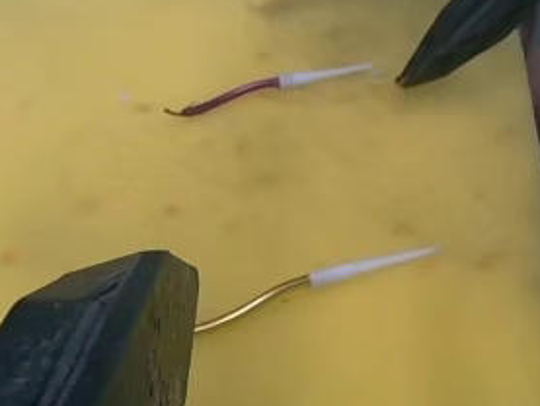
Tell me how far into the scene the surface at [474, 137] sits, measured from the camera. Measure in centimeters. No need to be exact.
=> 27 cm.
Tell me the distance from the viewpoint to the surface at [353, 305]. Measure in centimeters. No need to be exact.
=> 22 cm.
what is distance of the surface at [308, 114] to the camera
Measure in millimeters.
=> 283 mm.
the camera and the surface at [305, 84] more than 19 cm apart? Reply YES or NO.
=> YES.
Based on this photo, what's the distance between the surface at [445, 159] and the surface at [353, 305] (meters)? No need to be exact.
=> 0.08 m.
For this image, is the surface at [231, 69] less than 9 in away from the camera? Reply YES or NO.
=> NO.
